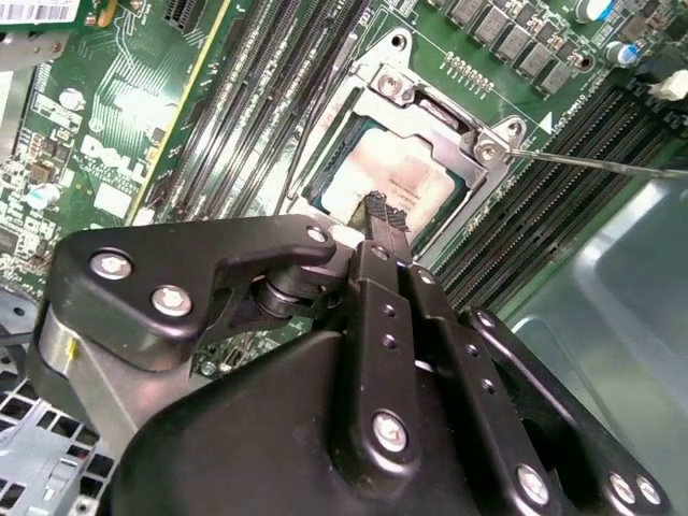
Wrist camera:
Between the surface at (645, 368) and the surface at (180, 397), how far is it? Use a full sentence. The surface at (645, 368) lies at a distance from the surface at (180, 397) of about 0.15 m.
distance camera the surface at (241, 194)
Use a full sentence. Judging by eye, the surface at (241, 194) is 0.18 m from the camera.
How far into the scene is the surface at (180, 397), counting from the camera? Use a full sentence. The surface at (180, 397) has a depth from the camera of 0.07 m.
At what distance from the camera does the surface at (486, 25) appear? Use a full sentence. Seen from the camera, the surface at (486, 25) lies at a depth of 0.14 m.
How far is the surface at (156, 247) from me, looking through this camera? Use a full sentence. From where the picture was taken, the surface at (156, 247) is about 0.08 m away.
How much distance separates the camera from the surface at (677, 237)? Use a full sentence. Looking through the camera, the surface at (677, 237) is about 0.16 m away.
